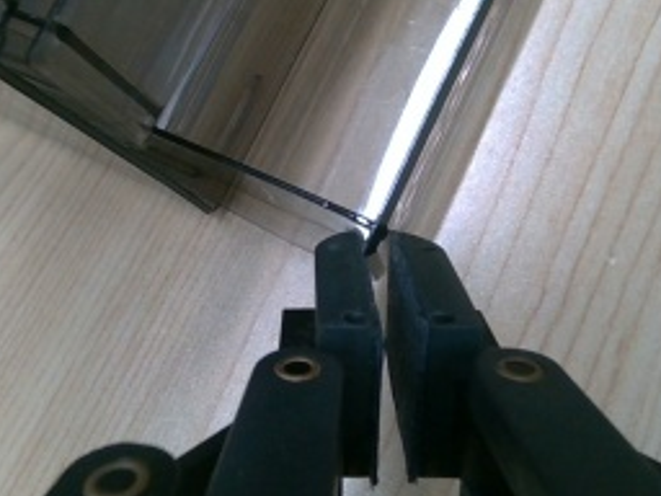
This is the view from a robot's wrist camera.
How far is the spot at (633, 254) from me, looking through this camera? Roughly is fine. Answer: 5 inches.
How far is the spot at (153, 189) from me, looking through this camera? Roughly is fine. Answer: 6 inches.
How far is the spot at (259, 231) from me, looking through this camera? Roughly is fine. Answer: 5 inches.
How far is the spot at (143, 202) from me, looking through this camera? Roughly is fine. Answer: 6 inches.
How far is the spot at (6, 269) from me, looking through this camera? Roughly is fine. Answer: 6 inches.
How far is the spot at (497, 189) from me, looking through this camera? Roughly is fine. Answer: 5 inches.
